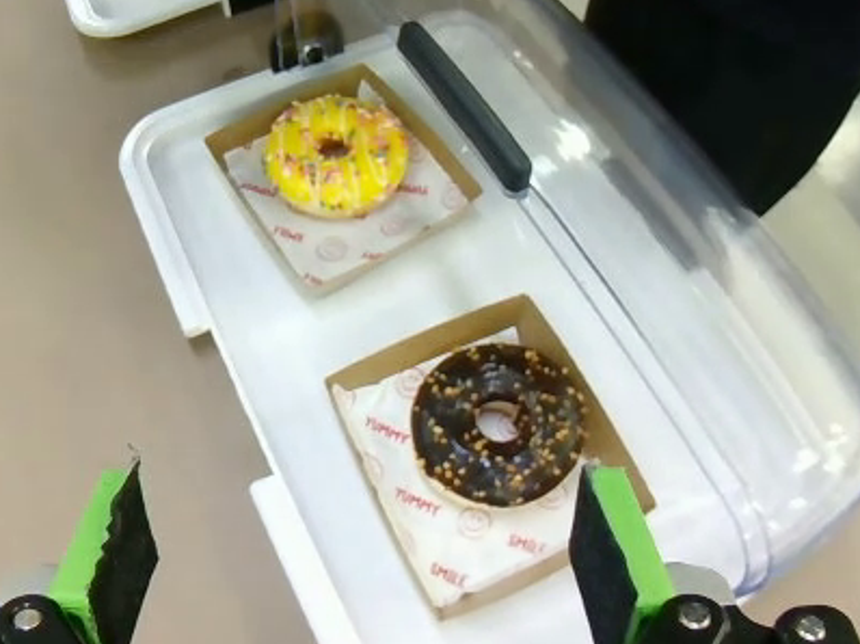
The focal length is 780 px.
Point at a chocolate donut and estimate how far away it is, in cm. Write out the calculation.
Position in the image: (504, 377)
Endpoints: (411, 425), (586, 425)
Size in pixels = 586 - 411 = 175 px
Real size ≈ 9.4 cm
Depth = focal length * real size / size in pixels = 780 * 9.4 / 175 = 41.9 cm
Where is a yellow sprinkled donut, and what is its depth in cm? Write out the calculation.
Position in the image: (336, 150)
Endpoints: (264, 156), (407, 156)
Size in pixels = 407 - 264 = 143 px
Real size ≈ 9.3 cm
Depth = focal length * real size / size in pixels = 780 * 9.3 / 143 = 50.7 cm
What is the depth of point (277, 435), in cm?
43.1
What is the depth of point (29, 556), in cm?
40.2
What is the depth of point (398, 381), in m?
0.433
